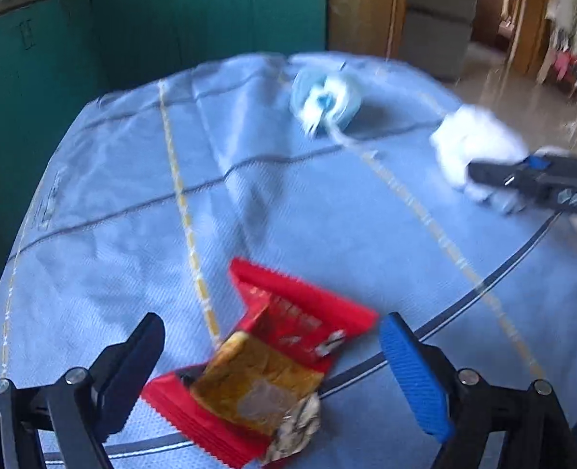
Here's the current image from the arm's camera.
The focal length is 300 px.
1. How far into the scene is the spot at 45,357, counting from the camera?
Somewhere near 0.122 meters.
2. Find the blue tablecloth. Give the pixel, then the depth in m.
283,216, 0.197 meters
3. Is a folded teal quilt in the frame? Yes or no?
No
